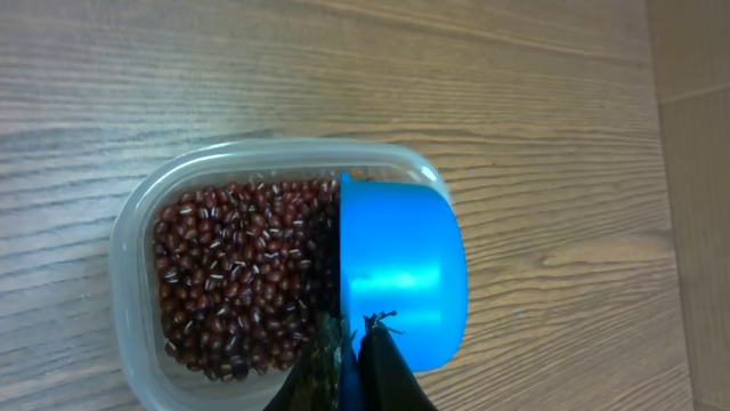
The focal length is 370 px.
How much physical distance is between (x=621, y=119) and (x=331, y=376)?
48.3 cm

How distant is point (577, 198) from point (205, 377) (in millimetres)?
364

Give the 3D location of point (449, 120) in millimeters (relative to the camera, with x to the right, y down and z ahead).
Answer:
(72, -67, 300)

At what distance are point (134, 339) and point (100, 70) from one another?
5.69 inches

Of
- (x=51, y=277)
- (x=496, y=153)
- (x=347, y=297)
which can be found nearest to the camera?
(x=347, y=297)

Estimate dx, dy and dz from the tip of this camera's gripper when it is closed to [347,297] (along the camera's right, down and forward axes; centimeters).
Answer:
(-0.4, -0.8, 1.3)

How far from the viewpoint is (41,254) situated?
0.176 metres

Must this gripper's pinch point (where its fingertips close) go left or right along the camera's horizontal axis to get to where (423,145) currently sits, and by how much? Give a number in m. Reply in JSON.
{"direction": "right", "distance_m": 0.048}

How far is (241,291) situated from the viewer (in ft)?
0.538

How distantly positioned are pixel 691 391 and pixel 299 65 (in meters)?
0.587

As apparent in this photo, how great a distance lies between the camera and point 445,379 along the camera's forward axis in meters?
0.281

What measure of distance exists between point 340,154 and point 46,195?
14.5cm

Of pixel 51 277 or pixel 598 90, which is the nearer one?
pixel 51 277

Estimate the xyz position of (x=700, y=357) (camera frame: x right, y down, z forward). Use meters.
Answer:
(0.413, 0.188, 0.447)

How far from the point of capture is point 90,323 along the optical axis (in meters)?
0.183

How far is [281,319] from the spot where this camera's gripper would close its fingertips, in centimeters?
8.6

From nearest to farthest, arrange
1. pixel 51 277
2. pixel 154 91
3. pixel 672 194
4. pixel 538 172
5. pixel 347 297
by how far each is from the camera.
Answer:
pixel 347 297
pixel 51 277
pixel 154 91
pixel 538 172
pixel 672 194

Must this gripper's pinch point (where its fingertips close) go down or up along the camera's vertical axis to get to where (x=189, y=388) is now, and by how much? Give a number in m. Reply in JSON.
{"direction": "down", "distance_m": 0.044}

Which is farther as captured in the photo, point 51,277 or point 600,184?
point 600,184

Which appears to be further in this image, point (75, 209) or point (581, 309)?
point (581, 309)

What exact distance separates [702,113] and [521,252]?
1.011 feet

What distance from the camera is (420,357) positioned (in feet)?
0.385

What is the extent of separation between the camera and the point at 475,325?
297 mm

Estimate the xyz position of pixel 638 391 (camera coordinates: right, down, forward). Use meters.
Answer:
(0.301, 0.203, 0.398)

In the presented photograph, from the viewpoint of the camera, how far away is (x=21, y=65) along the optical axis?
177 mm

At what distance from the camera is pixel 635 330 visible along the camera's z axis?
1.327 feet

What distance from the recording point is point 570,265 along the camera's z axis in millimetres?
359
